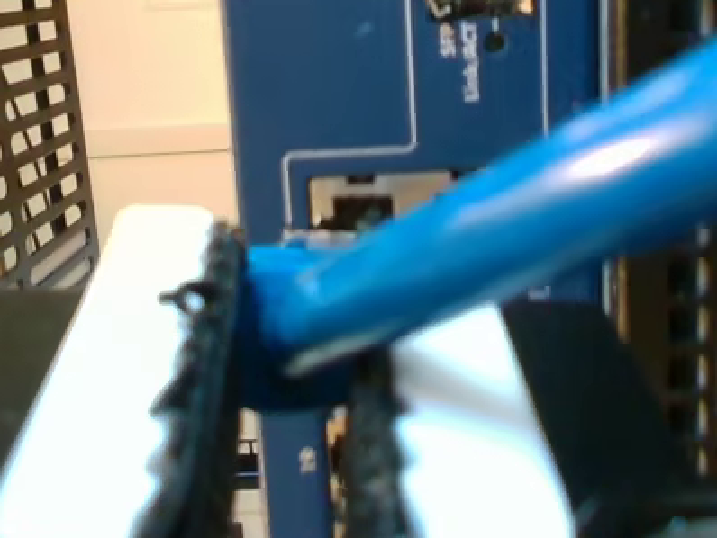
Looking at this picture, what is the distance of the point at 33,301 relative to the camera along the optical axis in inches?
3.58

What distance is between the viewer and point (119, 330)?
0.086m

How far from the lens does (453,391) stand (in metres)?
0.081

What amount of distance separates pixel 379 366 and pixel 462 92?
54mm

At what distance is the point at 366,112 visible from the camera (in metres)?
0.131

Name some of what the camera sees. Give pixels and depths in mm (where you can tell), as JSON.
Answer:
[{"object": "blue switch panel", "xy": [314, 42], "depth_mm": 130}, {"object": "bright blue cable", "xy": [602, 186]}, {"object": "port", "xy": [359, 200], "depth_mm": 135}]

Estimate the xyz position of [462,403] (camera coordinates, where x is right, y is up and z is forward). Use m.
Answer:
(0.007, -0.010, 0.080)

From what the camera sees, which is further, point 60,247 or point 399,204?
point 60,247

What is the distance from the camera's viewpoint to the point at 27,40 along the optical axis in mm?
478

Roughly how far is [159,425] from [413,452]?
0.017 m

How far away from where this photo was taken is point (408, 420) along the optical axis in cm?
7.8

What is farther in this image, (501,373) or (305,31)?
(305,31)

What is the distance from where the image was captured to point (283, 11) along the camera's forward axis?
12.9 cm

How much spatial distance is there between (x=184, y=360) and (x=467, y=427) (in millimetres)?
22

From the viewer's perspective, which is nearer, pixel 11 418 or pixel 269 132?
pixel 11 418

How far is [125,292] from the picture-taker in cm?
9.2

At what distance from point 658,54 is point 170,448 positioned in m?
0.072

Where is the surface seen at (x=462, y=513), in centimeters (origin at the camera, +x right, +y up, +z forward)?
(0.6, -1.5, 6.9)
